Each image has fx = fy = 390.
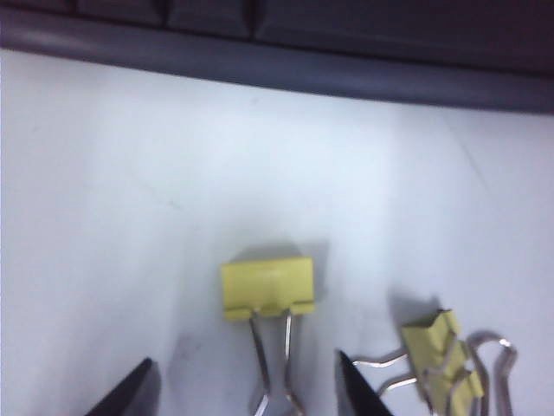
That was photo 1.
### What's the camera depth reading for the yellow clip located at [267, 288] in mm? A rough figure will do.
105

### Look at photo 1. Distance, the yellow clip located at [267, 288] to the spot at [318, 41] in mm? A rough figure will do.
67

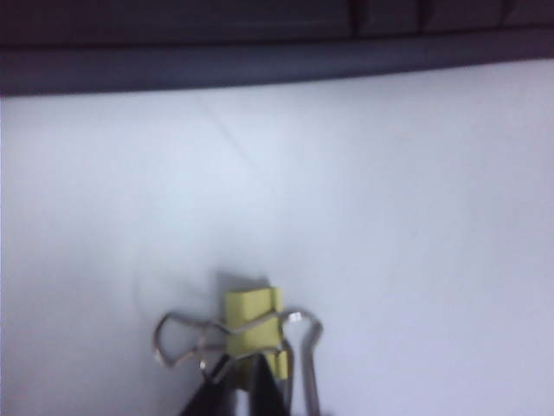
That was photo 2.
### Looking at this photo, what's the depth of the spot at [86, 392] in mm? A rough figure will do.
99

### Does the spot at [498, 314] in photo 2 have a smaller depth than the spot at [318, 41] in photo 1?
no

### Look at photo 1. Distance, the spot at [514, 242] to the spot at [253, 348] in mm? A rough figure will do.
85

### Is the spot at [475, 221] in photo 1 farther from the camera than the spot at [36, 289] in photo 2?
yes

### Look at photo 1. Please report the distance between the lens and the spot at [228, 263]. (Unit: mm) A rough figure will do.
105

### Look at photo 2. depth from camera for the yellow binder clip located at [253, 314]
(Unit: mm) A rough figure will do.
106

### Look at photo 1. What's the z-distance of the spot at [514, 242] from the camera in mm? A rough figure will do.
122

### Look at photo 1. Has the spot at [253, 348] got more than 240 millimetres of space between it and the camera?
no

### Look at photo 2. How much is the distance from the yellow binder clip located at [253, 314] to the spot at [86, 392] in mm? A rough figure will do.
45

